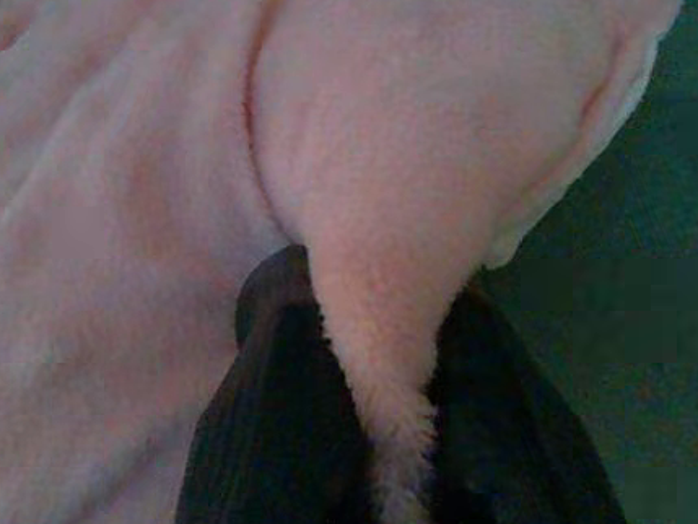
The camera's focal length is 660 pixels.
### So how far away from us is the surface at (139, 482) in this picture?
3.2in.

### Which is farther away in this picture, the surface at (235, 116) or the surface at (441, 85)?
The surface at (235, 116).

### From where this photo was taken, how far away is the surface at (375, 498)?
2.5in.

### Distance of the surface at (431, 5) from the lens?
3.8in.

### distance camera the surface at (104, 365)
3.4in.

